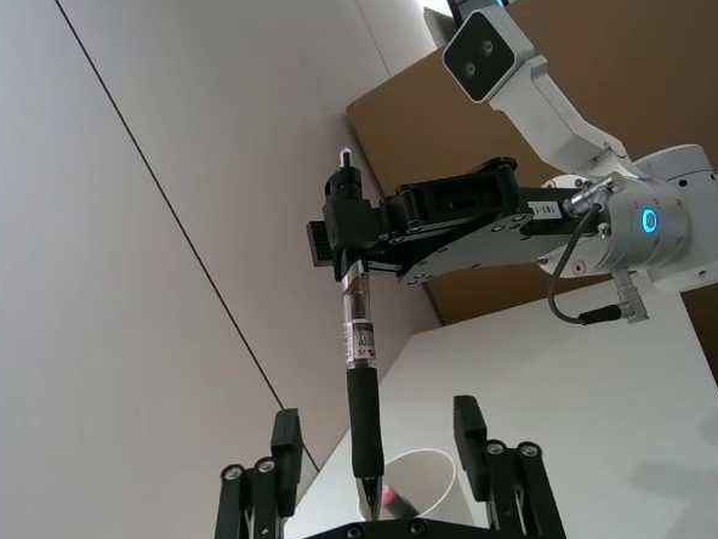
How far off is the surface at <172, 105> from whoever took this picture? (Unit: centimeters)
Answer:
67.9 cm
How far off is the pen holder at pixel <426, 481> from whoever took this picture? (Unit: centimeters)
Answer:
41.7 cm
How far off is the surface at <27, 301> from whoever took this picture? (Unit: centimeters)
Answer:
44.3 cm
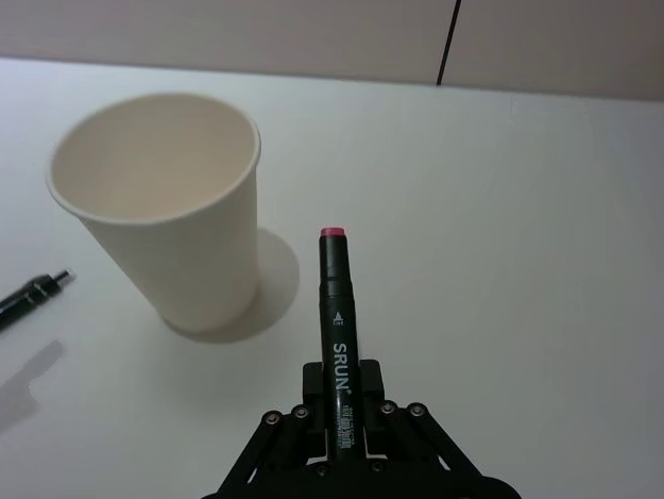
How far off is the marker pen at pixel <339, 313> from whoever took this picture? (Unit: centimeters)
Answer:
17.0 cm
How far off is the surface at <150, 101> from whoever took this picture? (Unit: centimeters)
Answer:
20.7 cm
How far off is the surface at <208, 397> from whoever took this picture? (Unit: centimeters)
Answer:
24.1 cm
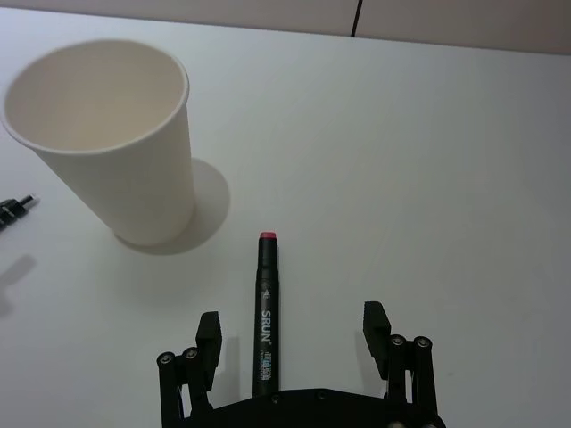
How far off is the cup at pixel <107, 134> from whoever took this picture? (Unit: centimeters)
Answer:
23.2 cm
How far off is the surface at <504, 320> from whoever took this picture? (Unit: centimeters)
Answer:
25.9 cm
How far off is the surface at <280, 141> from whoever took this picture? (Unit: centimeters)
Answer:
33.2 cm
